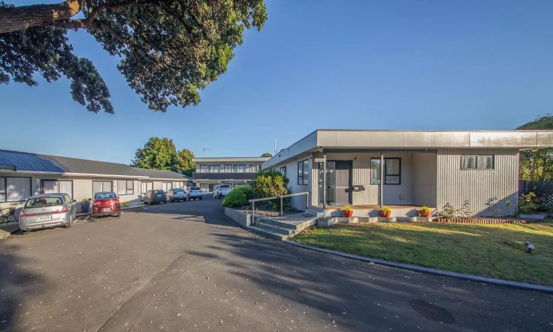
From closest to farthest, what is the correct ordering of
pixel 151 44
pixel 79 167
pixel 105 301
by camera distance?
pixel 105 301 → pixel 151 44 → pixel 79 167

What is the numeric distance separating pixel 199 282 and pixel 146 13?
26.6 feet

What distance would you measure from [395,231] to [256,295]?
6.03 metres

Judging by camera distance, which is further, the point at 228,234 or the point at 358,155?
the point at 358,155

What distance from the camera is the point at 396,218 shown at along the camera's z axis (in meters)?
9.69

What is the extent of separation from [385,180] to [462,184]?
2.99 meters

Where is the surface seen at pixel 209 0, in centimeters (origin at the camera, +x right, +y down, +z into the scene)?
(-182, -447, 612)

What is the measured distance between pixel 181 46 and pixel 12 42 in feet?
18.3

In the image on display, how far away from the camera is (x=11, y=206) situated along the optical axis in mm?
12724

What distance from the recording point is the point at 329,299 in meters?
3.95

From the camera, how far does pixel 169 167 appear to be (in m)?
48.4

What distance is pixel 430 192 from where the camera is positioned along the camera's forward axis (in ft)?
34.8

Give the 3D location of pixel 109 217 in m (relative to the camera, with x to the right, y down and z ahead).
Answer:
(-10.40, 3.22, 13.94)

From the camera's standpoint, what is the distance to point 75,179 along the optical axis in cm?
1778

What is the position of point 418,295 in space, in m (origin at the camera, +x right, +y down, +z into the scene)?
(2.51, 2.29, 4.16)

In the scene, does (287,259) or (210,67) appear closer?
(287,259)

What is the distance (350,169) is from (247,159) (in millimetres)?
30563

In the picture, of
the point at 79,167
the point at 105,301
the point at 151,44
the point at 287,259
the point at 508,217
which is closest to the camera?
the point at 105,301

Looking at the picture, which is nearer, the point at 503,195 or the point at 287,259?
the point at 287,259

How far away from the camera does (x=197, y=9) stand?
6.45m

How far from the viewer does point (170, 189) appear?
28947 millimetres

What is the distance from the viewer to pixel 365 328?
319 centimetres

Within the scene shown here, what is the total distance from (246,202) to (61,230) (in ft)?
30.2
